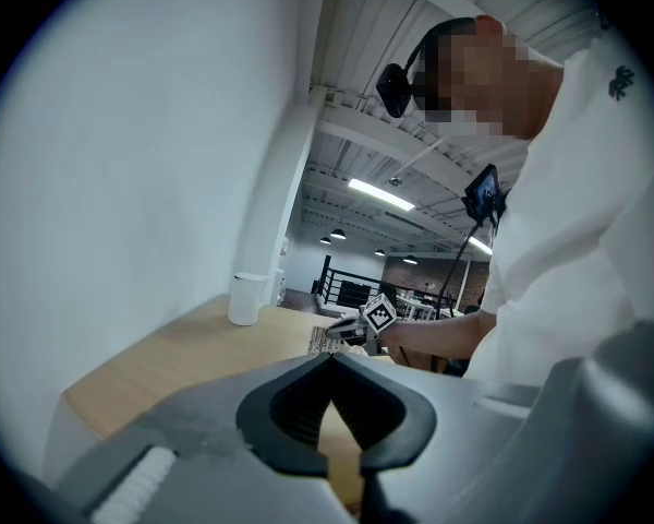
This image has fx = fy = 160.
is the spot at (382, 388) behind the spot at (313, 131) depth-wise
A) No B) Yes
Answer: A) No
is the spot at (254, 261) behind the spot at (383, 121) depth-wise
A) Yes B) No
Answer: B) No
is the spot at (204, 206) behind the spot at (237, 180) depth-wise
A) No B) Yes
Answer: A) No
distance from camera to the spot at (247, 265)?
A) 45 centimetres B) 76 centimetres C) 129 centimetres
Answer: C) 129 centimetres
Distance, the spot at (204, 206) to the spot at (254, 261)?
A) 74 centimetres B) 47 centimetres
Answer: A) 74 centimetres
